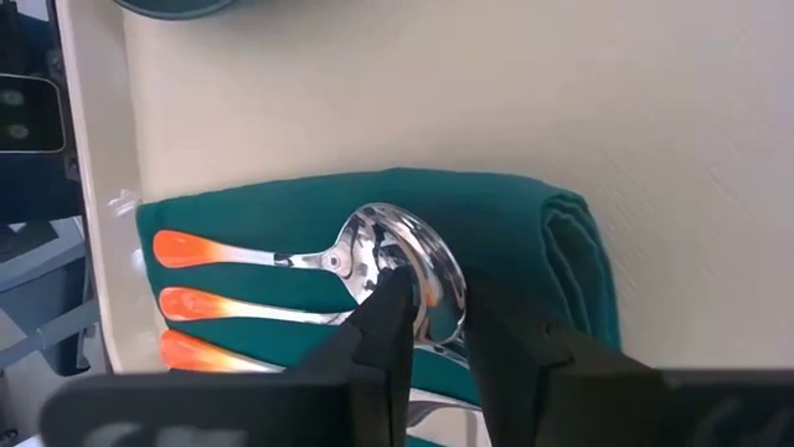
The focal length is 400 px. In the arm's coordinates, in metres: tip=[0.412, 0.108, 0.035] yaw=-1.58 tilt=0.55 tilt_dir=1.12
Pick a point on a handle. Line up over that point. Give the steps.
Handle: at (189, 304)
Where the gripper would land: (476, 262)
Gap right in the picture ≈ -0.139 m
Gap up in the picture ≈ -0.034 m
Picture right, in the arm's axes = (cos(yaw), sin(yaw)) = (cos(-1.58), sin(-1.58)) = (-0.009, -1.000)
Picture up, in the arm's axes = (-sin(yaw), cos(yaw)) = (1.000, -0.009)
Move = gap right × picture right + gap up × picture up = -0.139 × (-0.009, -1.000) + (-0.034) × (1.000, -0.009) = (-0.033, 0.139) m
Goal = tip + move = (0.412, 0.108) + (-0.033, 0.139) = (0.379, 0.247) m
Distance to move = √((-0.033)² + 0.139²) = 0.143 m
Lined up already (within 0.02 m)? 0.143 ≥ 0.02, so no
